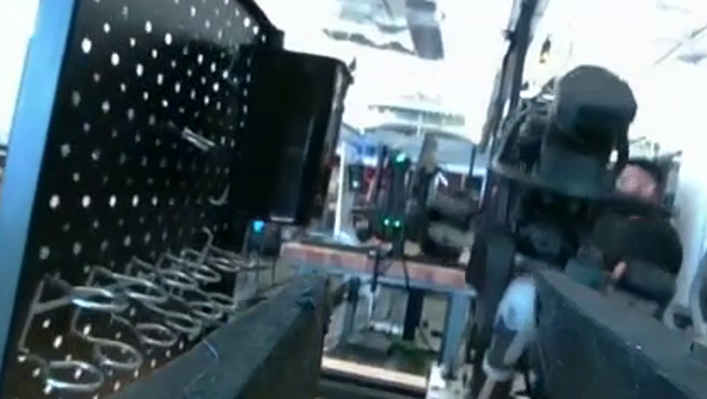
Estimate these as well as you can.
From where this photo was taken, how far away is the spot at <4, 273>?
Depth: 25.4 centimetres.

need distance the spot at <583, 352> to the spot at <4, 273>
Around 25.7 centimetres.

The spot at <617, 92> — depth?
The camera is 40.3 centimetres from the spot at <617, 92>.

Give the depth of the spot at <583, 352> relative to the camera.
About 8.3 centimetres from the camera.

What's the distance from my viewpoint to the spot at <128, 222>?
Its depth is about 35.0 centimetres.

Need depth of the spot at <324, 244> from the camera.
217.3 centimetres.

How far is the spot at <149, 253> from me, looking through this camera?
Approximately 37.6 centimetres.

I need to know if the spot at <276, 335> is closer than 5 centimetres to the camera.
No

